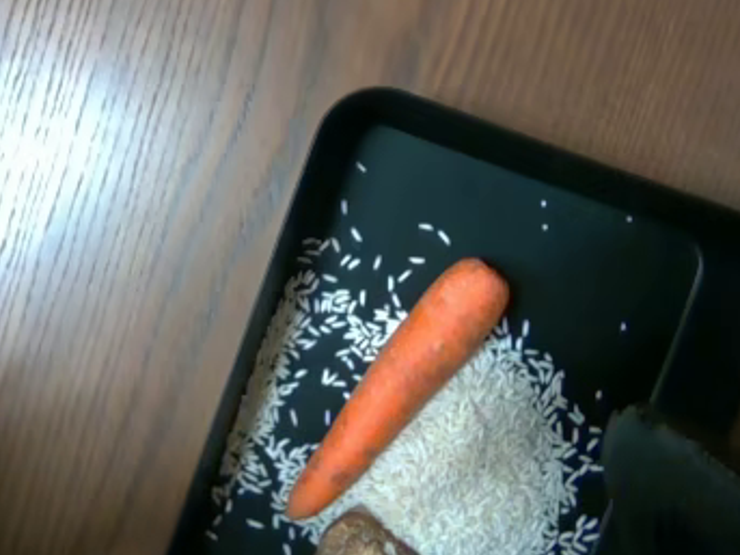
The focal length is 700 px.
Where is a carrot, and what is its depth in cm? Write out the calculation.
Location: (432, 346)
Edges: (297, 517), (490, 271)
Size in the image = √((490 − 297)² + (517 − 271)²) = 313 px
Physical size ≈ 13.4 cm
Depth = focal length × physical size / size in the image = 700 × 13.4 / 313 = 30.0 cm
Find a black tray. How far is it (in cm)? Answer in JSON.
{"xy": [648, 273], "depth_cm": 29.8}
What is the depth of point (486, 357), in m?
0.298
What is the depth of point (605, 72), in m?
0.300
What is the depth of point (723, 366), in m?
0.274
